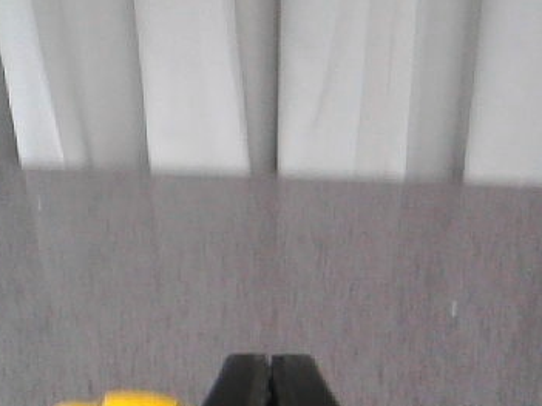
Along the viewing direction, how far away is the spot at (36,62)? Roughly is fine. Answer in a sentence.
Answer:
Along the camera's viewing axis, the spot at (36,62) is 719 mm out.
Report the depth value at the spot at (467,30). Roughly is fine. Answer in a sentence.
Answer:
Measured from the camera, the spot at (467,30) is 676 mm away.
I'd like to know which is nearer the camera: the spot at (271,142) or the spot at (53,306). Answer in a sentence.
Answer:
Of the spot at (53,306) and the spot at (271,142), the one nearer the lens is the spot at (53,306).
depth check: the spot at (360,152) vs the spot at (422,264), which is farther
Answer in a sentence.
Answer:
Ranking the spot at (360,152) and the spot at (422,264) by depth, the farther comes out as the spot at (360,152).
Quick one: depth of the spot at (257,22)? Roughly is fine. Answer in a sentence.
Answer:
The spot at (257,22) sits 694 mm from the camera.
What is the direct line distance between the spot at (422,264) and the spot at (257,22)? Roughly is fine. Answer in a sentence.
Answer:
The direct distance between the spot at (422,264) and the spot at (257,22) works out to 264 mm.
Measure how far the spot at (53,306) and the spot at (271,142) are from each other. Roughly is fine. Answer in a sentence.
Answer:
Measured in 3D, the distance from the spot at (53,306) to the spot at (271,142) is 283 mm.
